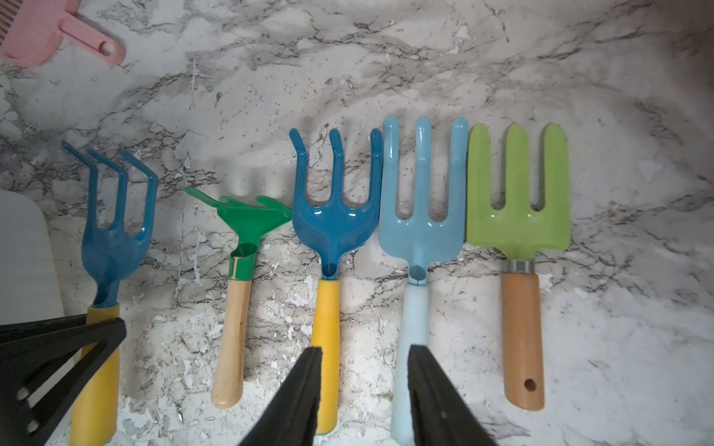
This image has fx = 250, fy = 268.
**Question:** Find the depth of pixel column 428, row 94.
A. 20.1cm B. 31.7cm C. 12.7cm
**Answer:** A. 20.1cm

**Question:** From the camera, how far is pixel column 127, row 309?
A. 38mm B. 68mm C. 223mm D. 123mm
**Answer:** C. 223mm

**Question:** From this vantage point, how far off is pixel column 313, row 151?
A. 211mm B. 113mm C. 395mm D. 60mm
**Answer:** A. 211mm

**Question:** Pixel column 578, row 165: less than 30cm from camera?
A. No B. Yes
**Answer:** B. Yes

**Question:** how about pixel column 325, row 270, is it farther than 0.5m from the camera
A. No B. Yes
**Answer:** A. No

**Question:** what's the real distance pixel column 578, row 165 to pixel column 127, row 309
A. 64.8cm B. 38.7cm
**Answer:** B. 38.7cm

